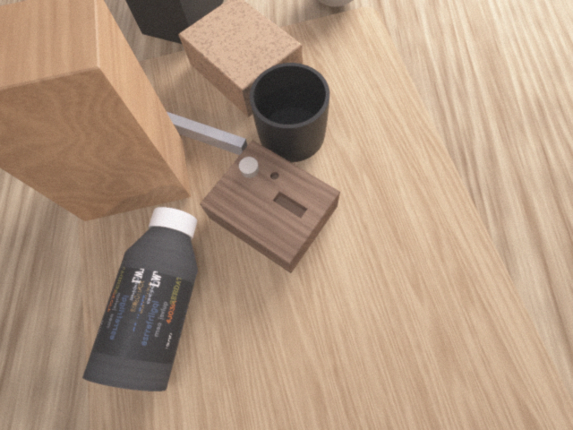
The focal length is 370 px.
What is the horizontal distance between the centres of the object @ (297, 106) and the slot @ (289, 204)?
75 millimeters
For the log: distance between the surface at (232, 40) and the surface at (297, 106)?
74 millimeters
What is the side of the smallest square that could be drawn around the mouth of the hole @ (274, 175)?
6 millimeters
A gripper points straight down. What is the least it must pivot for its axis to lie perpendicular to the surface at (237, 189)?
0 deg
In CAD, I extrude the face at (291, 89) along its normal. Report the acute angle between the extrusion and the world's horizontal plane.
1 deg
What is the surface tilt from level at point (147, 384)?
52 deg
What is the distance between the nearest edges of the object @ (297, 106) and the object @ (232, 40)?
9 millimeters
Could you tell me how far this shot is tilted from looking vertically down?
22 deg
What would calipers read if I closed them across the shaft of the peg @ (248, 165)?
13 millimeters
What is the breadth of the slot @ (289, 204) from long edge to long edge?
8 millimeters
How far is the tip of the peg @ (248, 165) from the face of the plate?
6 millimeters
